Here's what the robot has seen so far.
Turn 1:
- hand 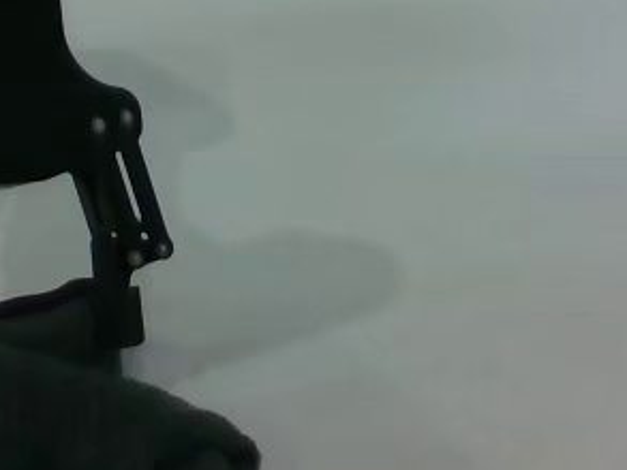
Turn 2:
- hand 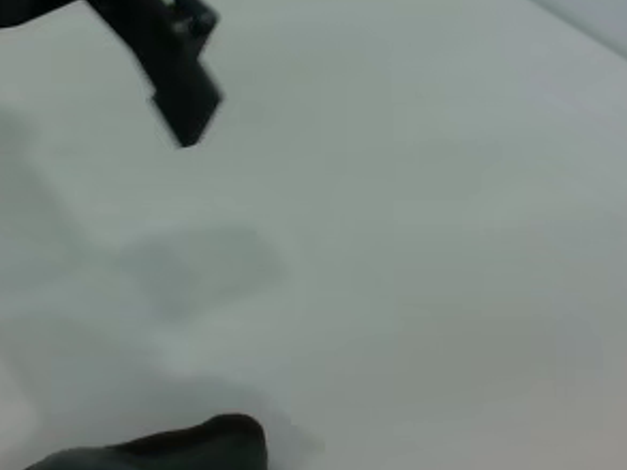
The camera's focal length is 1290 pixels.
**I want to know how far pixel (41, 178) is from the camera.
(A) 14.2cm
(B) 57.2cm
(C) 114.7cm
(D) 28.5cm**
B

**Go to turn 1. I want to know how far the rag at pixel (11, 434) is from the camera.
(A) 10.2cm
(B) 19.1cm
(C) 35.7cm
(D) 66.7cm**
C

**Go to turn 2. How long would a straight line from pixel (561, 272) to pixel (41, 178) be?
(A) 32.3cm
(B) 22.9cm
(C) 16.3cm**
B

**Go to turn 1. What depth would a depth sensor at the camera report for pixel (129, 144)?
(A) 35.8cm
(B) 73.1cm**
A

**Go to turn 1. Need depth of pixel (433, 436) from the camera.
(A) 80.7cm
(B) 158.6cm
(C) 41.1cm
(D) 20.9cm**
C

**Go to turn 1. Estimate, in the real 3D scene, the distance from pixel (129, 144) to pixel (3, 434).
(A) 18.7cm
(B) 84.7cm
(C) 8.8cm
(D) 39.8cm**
C

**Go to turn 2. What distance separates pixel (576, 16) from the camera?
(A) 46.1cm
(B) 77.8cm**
B

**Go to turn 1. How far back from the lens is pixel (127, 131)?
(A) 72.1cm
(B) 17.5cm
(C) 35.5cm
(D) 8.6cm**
C

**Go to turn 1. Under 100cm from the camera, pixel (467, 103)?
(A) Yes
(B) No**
A

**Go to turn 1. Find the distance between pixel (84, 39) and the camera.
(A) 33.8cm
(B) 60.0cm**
B

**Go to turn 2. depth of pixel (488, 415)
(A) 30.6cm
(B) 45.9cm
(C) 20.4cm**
B

